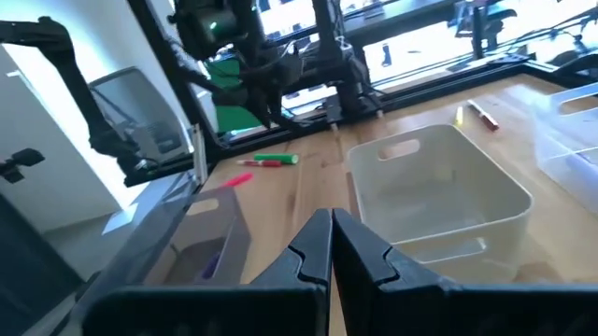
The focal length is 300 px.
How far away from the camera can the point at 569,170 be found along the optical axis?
1.025ft

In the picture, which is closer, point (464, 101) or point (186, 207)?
point (186, 207)

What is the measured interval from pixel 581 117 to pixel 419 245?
395 mm

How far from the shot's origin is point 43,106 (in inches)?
96.56

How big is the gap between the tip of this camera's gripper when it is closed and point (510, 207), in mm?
234

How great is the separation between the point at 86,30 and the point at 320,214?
3.64 meters

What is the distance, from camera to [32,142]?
2597mm

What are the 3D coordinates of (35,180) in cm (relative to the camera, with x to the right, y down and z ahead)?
(-249.2, 11.0, 277.1)

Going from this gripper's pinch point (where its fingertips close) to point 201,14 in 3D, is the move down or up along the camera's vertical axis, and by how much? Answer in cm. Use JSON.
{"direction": "up", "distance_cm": 22.1}

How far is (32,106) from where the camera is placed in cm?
245.3

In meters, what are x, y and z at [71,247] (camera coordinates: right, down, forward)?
(-2.020, 0.686, 2.597)

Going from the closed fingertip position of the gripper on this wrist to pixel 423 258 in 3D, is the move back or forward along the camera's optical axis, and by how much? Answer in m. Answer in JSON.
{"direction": "forward", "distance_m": 0.146}

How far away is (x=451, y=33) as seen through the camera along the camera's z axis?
2.94m

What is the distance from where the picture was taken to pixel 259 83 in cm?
48.3

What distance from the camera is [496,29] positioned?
109.63 inches

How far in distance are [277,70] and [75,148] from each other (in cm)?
294.5

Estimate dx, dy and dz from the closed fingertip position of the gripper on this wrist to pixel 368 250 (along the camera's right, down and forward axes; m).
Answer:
(0.005, 0.001, -0.037)

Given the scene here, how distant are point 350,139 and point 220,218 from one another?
0.32 meters

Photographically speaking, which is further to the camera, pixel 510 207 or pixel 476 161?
pixel 476 161

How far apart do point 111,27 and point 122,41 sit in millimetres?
155

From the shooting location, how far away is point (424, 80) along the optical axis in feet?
2.41

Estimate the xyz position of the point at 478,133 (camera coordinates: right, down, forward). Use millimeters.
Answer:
(286, -59, 495)

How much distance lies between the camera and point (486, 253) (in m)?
0.24

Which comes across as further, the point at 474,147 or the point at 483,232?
the point at 474,147

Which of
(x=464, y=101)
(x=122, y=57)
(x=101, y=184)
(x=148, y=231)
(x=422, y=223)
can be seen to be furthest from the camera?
(x=122, y=57)

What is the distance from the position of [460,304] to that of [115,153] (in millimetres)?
848

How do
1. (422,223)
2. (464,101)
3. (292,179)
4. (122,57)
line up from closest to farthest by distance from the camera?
(422,223)
(292,179)
(464,101)
(122,57)
